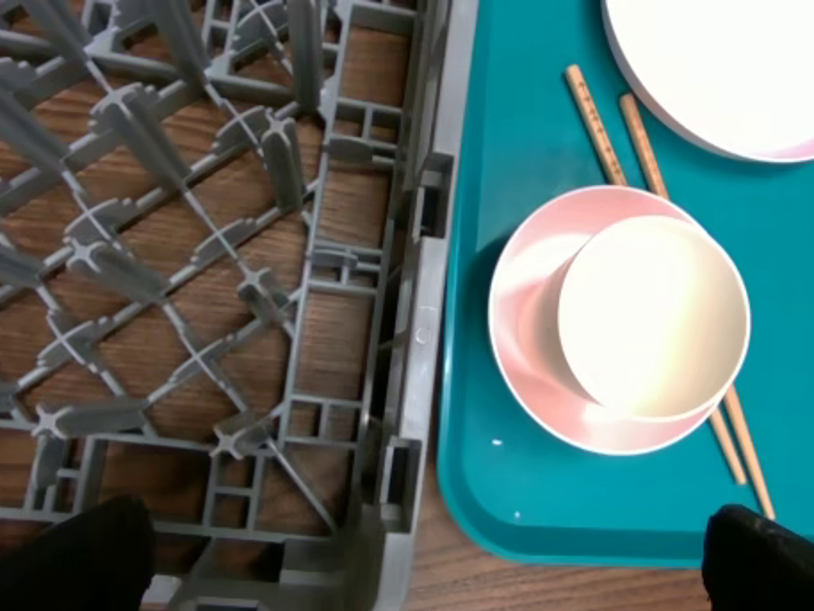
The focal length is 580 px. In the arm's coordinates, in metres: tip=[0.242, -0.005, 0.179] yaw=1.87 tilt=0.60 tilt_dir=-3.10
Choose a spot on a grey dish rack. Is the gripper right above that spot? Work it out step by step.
Grey dish rack: at (129, 268)
Spot straight below the gripper: (375, 460)
Gap right in the image ≈ -0.087 m
Gap up in the image ≈ 0.064 m
Image right, in the arm's axes = (cos(yaw), sin(yaw)) = (cos(1.87), sin(1.87)) = (-0.295, 0.956)
Image up, in the arm's axes = (-sin(yaw), cos(yaw)) = (-0.956, -0.295)
Move = gap right × image right + gap up × image up = -0.087 × (-0.295, 0.956) + 0.064 × (-0.956, -0.295) = (-0.036, -0.102) m
New position = tip + move = (0.242, -0.005) + (-0.036, -0.102) = (0.206, -0.107) m
Length of the move = √((-0.036)² + (-0.102)²) = 0.108 m
Lined up (within 0.02 m)? 0.108 ≥ 0.02, so no
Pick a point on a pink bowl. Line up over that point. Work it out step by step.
Pink bowl: at (522, 339)
Spot straight below the gripper: (375, 460)
Gap right in the image ≈ 0.065 m
Gap up in the image ≈ 0.045 m
Image right, in the arm's axes = (cos(yaw), sin(yaw)) = (cos(1.87), sin(1.87)) = (-0.295, 0.956)
Image up, in the arm's axes = (-sin(yaw), cos(yaw)) = (-0.956, -0.295)
Move = gap right × image right + gap up × image up = 0.065 × (-0.295, 0.956) + 0.045 × (-0.956, -0.295) = (-0.062, 0.049) m
New position = tip + move = (0.242, -0.005) + (-0.062, 0.049) = (0.180, 0.044) m
Length of the move = √((-0.062)² + 0.049²) = 0.079 m
Already lined up (within 0.02 m)? 0.079 ≥ 0.02, so no
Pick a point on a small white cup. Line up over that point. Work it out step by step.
Small white cup: at (652, 321)
Spot straight below the gripper: (375, 460)
Gap right in the image ≈ 0.106 m
Gap up in the image ≈ 0.049 m
Image right, in the arm's axes = (cos(yaw), sin(yaw)) = (cos(1.87), sin(1.87)) = (-0.295, 0.956)
Image up, in the arm's axes = (-sin(yaw), cos(yaw)) = (-0.956, -0.295)
Move = gap right × image right + gap up × image up = 0.106 × (-0.295, 0.956) + 0.049 × (-0.956, -0.295) = (-0.078, 0.087) m
New position = tip + move = (0.242, -0.005) + (-0.078, 0.087) = (0.164, 0.082) m
Length of the move = √((-0.078)² + 0.087²) = 0.117 m
Already lined up (within 0.02 m)? 0.117 ≥ 0.02, so no
